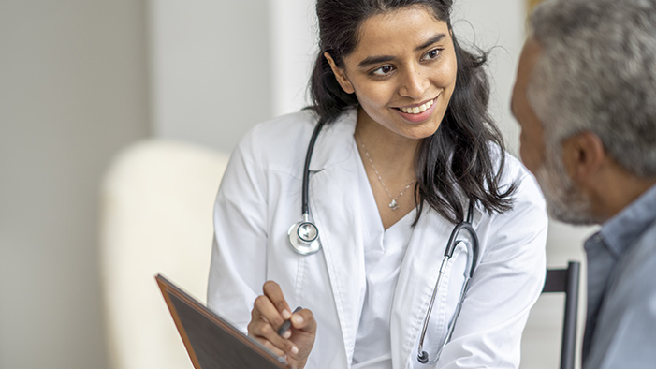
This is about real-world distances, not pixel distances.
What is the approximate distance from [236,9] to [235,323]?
121cm

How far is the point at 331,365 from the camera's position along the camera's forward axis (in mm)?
1486

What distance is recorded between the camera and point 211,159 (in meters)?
2.21

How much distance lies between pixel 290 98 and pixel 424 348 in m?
1.23

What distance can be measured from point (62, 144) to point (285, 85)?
84 centimetres

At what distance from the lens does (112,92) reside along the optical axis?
2.77 m

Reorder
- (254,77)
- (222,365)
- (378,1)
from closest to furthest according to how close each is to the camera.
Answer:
1. (222,365)
2. (378,1)
3. (254,77)

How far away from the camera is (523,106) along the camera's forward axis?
3.12ft

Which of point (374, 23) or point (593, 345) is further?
point (374, 23)

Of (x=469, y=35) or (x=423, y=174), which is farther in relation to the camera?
(x=469, y=35)

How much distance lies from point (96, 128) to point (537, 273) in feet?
5.73

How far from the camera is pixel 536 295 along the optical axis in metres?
1.53

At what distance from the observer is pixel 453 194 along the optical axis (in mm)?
1538

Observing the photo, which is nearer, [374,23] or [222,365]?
[222,365]

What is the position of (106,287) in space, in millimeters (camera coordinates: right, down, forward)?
(-475, 221, 1813)

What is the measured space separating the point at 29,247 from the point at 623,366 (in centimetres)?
246

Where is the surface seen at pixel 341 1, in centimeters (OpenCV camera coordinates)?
(2, -33, 152)

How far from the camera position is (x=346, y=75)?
1575mm

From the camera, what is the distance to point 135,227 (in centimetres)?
189

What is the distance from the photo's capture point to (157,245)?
1954 mm

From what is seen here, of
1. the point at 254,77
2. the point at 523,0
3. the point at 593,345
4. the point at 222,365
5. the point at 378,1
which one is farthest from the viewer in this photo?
the point at 523,0

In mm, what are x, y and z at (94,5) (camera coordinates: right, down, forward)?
(-764, -588, 2772)

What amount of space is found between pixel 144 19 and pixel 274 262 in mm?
1452
